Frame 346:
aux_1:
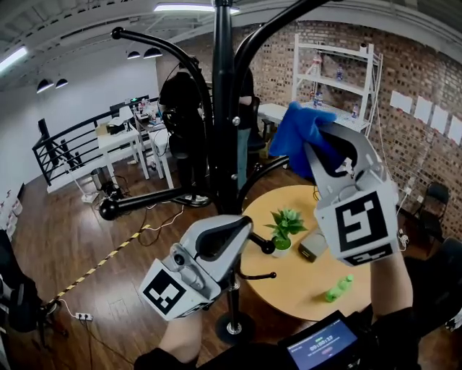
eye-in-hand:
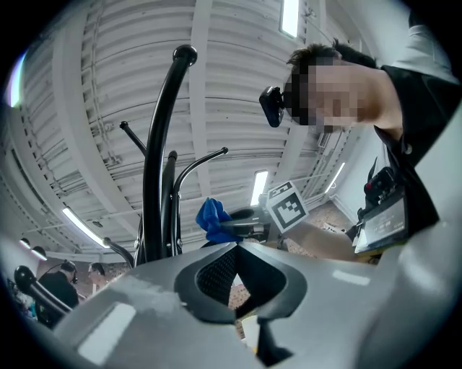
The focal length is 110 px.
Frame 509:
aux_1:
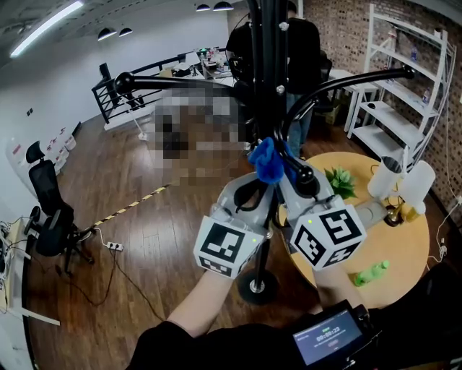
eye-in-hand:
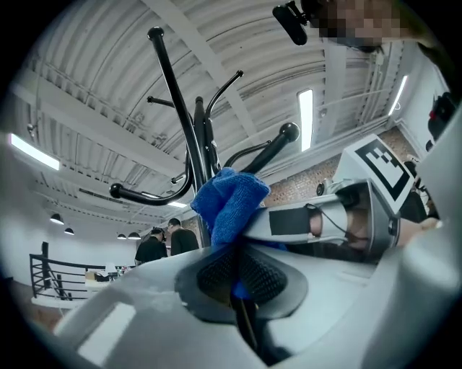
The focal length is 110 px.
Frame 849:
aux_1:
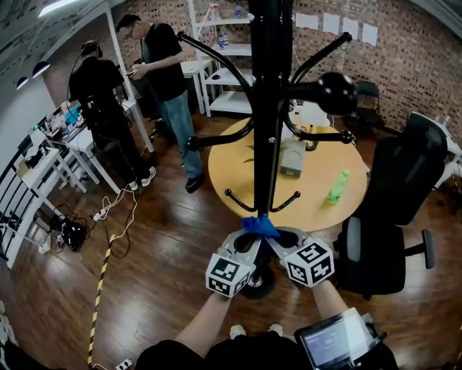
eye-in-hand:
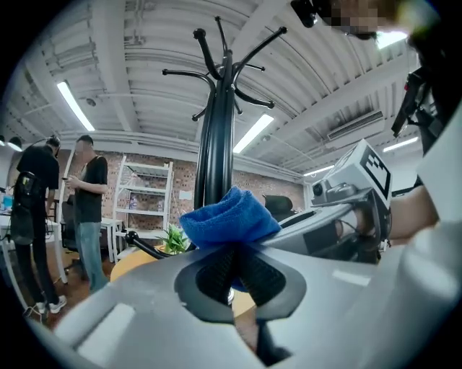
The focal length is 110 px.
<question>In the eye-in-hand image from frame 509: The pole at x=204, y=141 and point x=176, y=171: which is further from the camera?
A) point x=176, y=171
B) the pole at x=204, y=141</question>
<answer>A</answer>
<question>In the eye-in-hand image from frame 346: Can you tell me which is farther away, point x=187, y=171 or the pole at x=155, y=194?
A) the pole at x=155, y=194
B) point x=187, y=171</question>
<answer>B</answer>
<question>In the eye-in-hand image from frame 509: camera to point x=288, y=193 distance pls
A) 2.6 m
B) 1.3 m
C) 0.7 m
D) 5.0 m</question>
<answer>A</answer>
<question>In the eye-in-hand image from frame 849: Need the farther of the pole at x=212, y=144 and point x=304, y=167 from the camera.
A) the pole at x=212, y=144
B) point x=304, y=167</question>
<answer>B</answer>
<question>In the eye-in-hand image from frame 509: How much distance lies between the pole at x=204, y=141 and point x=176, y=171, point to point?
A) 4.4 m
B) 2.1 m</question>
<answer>B</answer>
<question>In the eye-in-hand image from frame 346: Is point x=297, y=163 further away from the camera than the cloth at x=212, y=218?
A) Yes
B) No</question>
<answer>A</answer>
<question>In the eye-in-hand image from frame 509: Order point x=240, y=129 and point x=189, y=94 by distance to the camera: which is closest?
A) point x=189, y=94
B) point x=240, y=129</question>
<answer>A</answer>
